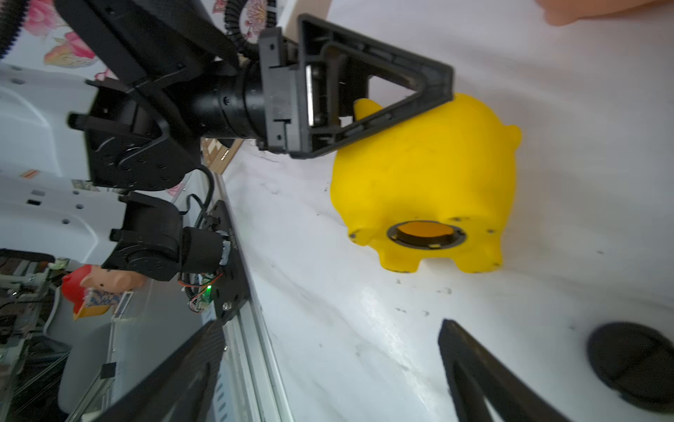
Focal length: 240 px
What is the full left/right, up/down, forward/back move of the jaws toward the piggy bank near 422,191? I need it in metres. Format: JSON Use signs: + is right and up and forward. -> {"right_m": 0.045, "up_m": 0.040, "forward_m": 0.045}
